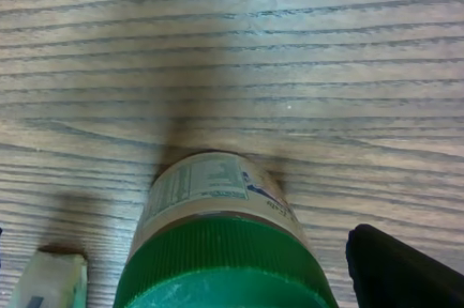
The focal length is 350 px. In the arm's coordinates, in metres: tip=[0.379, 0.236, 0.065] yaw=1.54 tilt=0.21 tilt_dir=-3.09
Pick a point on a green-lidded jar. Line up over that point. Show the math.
Green-lidded jar: pixel (222, 255)
Going straight down, the gripper lands at: (181, 241)
Gap right in the image ≈ 0.011 m
Gap up in the image ≈ 0.001 m
Image right, in the arm's axes = (cos(yaw), sin(yaw)) = (cos(1.54), sin(1.54)) = (0.031, 1.000)
Image up, in the arm's axes = (-sin(yaw), cos(yaw)) = (-1.000, 0.031)
Move = gap right · image right + gap up · image up = 0.011 · (0.031, 1.000) + 0.001 · (-1.000, 0.031) = (-0.001, 0.011) m
Goal = tip + move = (0.379, 0.236) + (-0.001, 0.011) = (0.378, 0.247) m
Length of the move = √((-0.001)² + 0.011²) = 0.011 m
Already lined up (within 0.02 m)? 0.011 < 0.02, so yes
